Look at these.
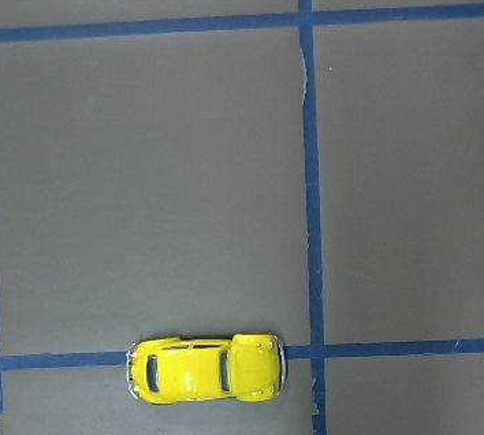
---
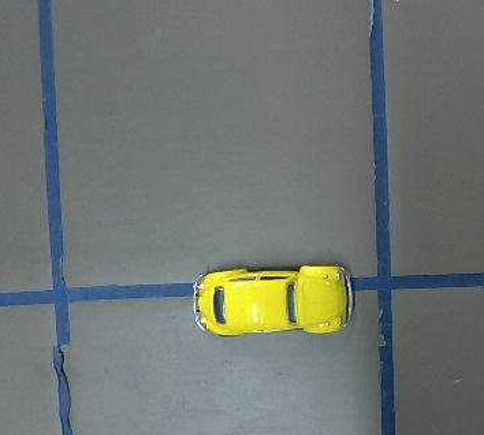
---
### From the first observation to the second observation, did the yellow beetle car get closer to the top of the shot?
Yes.

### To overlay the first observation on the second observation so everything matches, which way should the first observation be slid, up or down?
Up.

